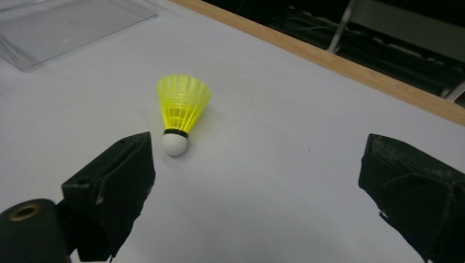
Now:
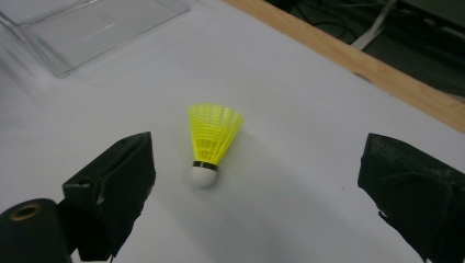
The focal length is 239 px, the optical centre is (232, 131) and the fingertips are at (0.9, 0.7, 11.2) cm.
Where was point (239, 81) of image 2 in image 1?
[206, 69]
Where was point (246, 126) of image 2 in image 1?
[214, 104]
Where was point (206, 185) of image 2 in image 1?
[178, 152]
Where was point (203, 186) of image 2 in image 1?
[175, 152]
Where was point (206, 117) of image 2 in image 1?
[174, 87]
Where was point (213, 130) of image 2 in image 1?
[181, 99]
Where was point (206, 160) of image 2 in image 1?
[176, 127]
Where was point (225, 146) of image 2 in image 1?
[194, 115]
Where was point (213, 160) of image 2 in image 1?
[183, 127]
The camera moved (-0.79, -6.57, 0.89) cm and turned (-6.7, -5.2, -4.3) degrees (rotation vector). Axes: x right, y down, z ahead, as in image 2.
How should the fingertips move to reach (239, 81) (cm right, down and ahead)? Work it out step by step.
Same point in image 1: (206, 69)
Lens distortion: small
Without the rotation = (206, 69) rotated by (6.7, 5.2, 4.3) degrees = (233, 37)
Disparity in y = 37 - 81 = -44 px
Pixels from centre = 37 - 131 = -94 px
Depth = (focal length * move down - pixels from centre * move ahead) / disparity = (239 * (-6.57) - (-94) * 0.89) / (-44) = (-1570.23 - (-83.66)) / (-44) = -1486.57 / (-44) = 33.8 cm
Right of the camera = (x - centre x) * depth / focal length = (239 - 232) * 33.8 / 239 = 1.0 cm
Down from the camera = (y - centre y) * depth / focal length = (81 - 131) * 33.8 / 239 = -7.1 cm
From the fingertips = (right, down, depth) - fingertips = (1.0, -7.1, 33.8) - (0.9, 0.7, 11.2) = (0.1, -7.8, 22.6) cm
If I closed now, would that point be between the fingertips? no
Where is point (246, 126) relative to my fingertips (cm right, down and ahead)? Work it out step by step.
Same point in image 1: (214, 104)
Lens distortion: small
Without the rotation = (214, 104) rotated by (6.7, 5.2, 4.3) degrees = (239, 75)
Disparity in y = 75 - 126 = -51 px
Pixels from centre = 75 - 131 = -56 px
Depth = (focal length * move down - pixels from centre * move ahead) / disparity = (239 * (-6.57) - (-56) * 0.89) / (-51) = (-1570.23 - (-49.84)) / (-51) = -1520.39 / (-51) = 29.8 cm
Right of the camera = (x - centre x) * depth / focal length = (246 - 232) * 29.8 / 239 = 1.7 cm
Down from the camera = (y - centre y) * depth / focal length = (126 - 131) * 29.8 / 239 = -0.6 cm
From the fingertips = (right, down, depth) - fingertips = (1.7, -0.6, 29.8) - (0.9, 0.7, 11.2) = (0.8, -1.3, 18.6) cm
If I closed now, would that point be between the fingertips? no
